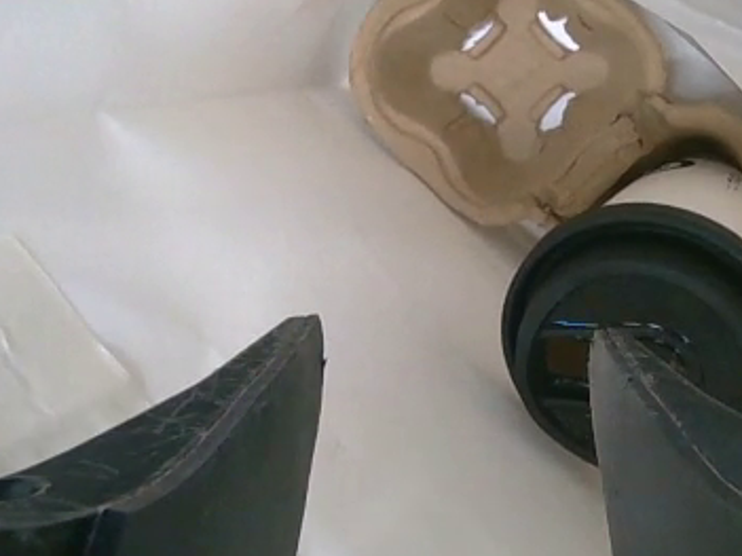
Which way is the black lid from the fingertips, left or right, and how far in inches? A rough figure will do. Approximately 2 inches right.
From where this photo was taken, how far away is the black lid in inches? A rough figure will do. Depth: 9 inches.
